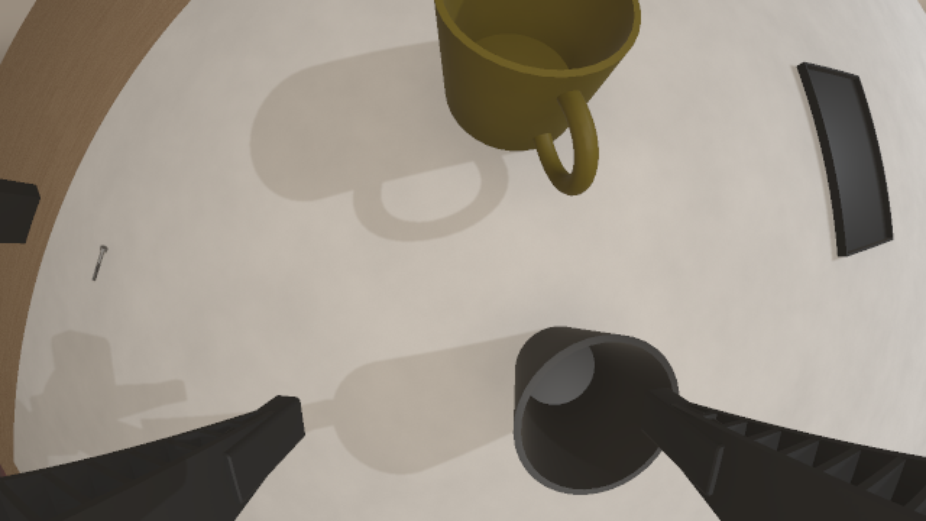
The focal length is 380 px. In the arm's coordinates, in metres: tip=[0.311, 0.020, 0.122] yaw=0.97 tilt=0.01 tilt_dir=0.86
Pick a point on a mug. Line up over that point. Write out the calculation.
Mug: at (530, 94)
Spot straight below the gripper: (468, 343)
Offset right in the image ~ 0.025 m
Offset up in the image ~ 0.110 m
Image right, in the arm's axes = (cos(yaw), sin(yaw)) = (cos(0.97), sin(0.97)) = (0.565, 0.825)
Image up, in the arm's axes = (-sin(yaw), cos(yaw)) = (-0.825, 0.565)
Move = offset right * image right + offset up * image up = 0.025 * (0.565, 0.825) + 0.110 * (-0.825, 0.565) = (-0.077, 0.083) m
Target = tip + move = (0.311, 0.020) + (-0.077, 0.083) = (0.234, 0.103) m
Distance to move = sqrt((-0.077)**2 + 0.083**2) = 0.113 m
Lined up before the move (within 0.02 m)? 0.113 >= 0.02, so no
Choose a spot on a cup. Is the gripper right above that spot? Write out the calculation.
Cup: at (585, 407)
Spot straight below the gripper: (468, 343)
Offset right in the image ~ 0.065 m
Offset up in the image ~ -0.037 m
Image right, in the arm's axes = (cos(yaw), sin(yaw)) = (cos(0.97), sin(0.97)) = (0.565, 0.825)
Image up, in the arm's axes = (-sin(yaw), cos(yaw)) = (-0.825, 0.565)
Move = offset right * image right + offset up * image up = 0.065 * (0.565, 0.825) + (-0.037) * (-0.825, 0.565) = (0.067, 0.033) m
Target = tip + move = (0.311, 0.020) + (0.067, 0.033) = (0.378, 0.053) m
Distance to move = sqrt(0.067**2 + 0.033**2) = 0.075 m
Lined up (within 0.02 m)? 0.075 >= 0.02, so no
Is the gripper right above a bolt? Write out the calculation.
Bolt: at (99, 262)
Spot straight below the gripper: (468, 343)
Offset right in the image ~ -0.301 m
Offset up in the image ~ 0.052 m
Image right, in the arm's axes = (cos(yaw), sin(yaw)) = (cos(0.97), sin(0.97)) = (0.565, 0.825)
Image up, in the arm's axes = (-sin(yaw), cos(yaw)) = (-0.825, 0.565)
Move = offset right * image right + offset up * image up = -0.301 * (0.565, 0.825) + 0.052 * (-0.825, 0.565) = (-0.213, -0.219) m
Target = tip + move = (0.311, 0.020) + (-0.213, -0.219) = (0.098, -0.199) m
Distance to move = sqrt((-0.213)**2 + (-0.219)**2) = 0.305 m
Lined up (within 0.02 m)? 0.305 >= 0.02, so no
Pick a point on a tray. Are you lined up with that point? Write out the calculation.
Tray: at (850, 158)
Spot straight below the gripper: (468, 343)
Offset right in the image ~ 0.355 m
Offset up in the image ~ 0.134 m
Image right, in the arm's axes = (cos(yaw), sin(yaw)) = (cos(0.97), sin(0.97)) = (0.565, 0.825)
Image up, in the arm's axes = (-sin(yaw), cos(yaw)) = (-0.825, 0.565)
Move = offset right * image right + offset up * image up = 0.355 * (0.565, 0.825) + 0.134 * (-0.825, 0.565) = (0.090, 0.369) m
Target = tip + move = (0.311, 0.020) + (0.090, 0.369) = (0.401, 0.389) m
Distance to move = sqrt(0.090**2 + 0.369**2) = 0.380 m
Lined up (within 0.02 m)? 0.380 >= 0.02, so no
